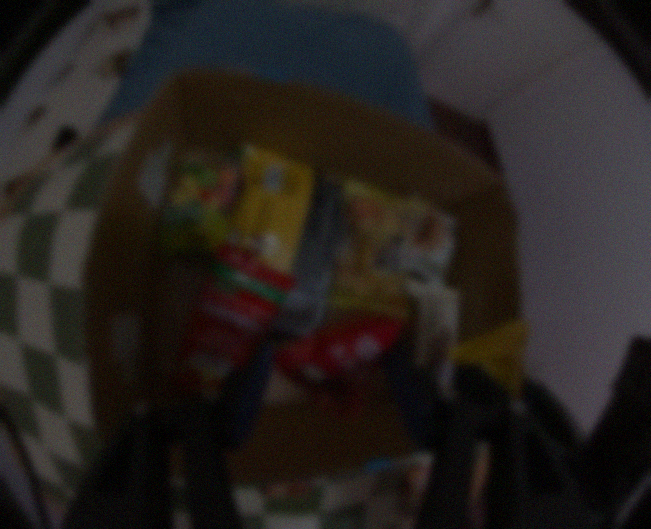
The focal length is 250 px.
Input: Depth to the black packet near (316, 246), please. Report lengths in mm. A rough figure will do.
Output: 198 millimeters.
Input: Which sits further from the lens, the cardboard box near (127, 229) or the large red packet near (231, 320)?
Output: The large red packet.
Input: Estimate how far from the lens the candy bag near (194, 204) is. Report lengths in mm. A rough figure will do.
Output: 159 millimeters.
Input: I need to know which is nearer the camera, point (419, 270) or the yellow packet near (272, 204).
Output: The yellow packet near (272, 204).
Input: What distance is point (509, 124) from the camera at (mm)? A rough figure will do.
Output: 1363 millimeters.
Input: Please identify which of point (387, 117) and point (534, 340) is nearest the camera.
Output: Point (387, 117).
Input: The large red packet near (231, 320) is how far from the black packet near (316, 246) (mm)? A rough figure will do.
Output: 84 millimeters.
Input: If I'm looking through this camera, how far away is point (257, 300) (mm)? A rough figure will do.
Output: 168 millimeters.
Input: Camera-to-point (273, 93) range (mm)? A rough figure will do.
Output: 145 millimeters.
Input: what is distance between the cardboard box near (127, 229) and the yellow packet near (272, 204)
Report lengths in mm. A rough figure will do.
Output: 104 millimeters.
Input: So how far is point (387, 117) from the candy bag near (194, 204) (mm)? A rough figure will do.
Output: 152 millimeters.
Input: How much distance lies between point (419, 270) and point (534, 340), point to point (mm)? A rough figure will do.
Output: 1743 millimeters.
